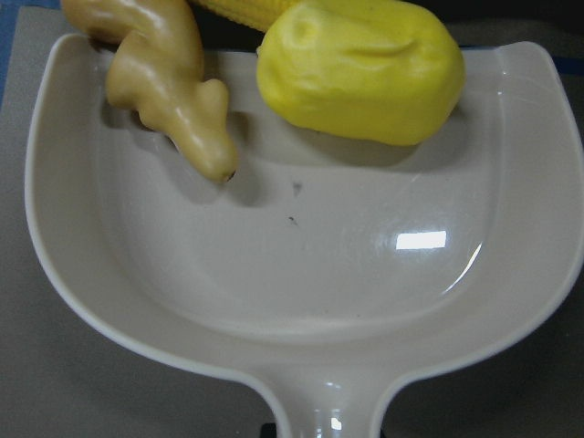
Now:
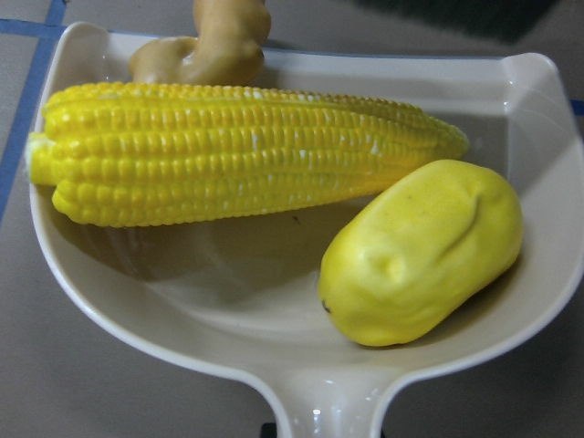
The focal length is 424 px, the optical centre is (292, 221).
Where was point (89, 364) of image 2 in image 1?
[82, 341]
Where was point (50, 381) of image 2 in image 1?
[45, 358]
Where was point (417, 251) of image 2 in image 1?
moved
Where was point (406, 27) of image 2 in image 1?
out of view
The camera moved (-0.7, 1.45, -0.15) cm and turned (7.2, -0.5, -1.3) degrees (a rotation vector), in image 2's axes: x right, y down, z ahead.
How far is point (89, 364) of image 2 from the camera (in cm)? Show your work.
Match in image 1: (82, 341)
Lens distortion: small
Corrected for the turn = (82, 341) rotated by (-7.2, 0.5, 1.3) degrees = (74, 395)
Disparity in y = 395 - 364 = 31 px
Pixels from centre = 395 - 221 = 174 px
Depth = (focal length × move down - pixels from centre × move ahead) / disparity = (424 × 1.45 - 174 × (-0.15)) / 31 = (614.8 - (-26.1)) / 31 = 640.9 / 31 = 20.7 cm
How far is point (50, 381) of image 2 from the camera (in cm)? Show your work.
Match in image 1: (45, 358)
Lens distortion: small
Corrected for the turn = (45, 358) rotated by (-7.2, 0.5, 1.3) degrees = (34, 413)
Disparity in y = 413 - 381 = 32 px
Pixels from centre = 413 - 221 = 192 px
Depth = (focal length × move down - pixels from centre × move ahead) / disparity = (424 × 1.45 - 192 × (-0.15)) / 32 = (614.8 - (-28.8)) / 32 = 643.6 / 32 = 20.1 cm
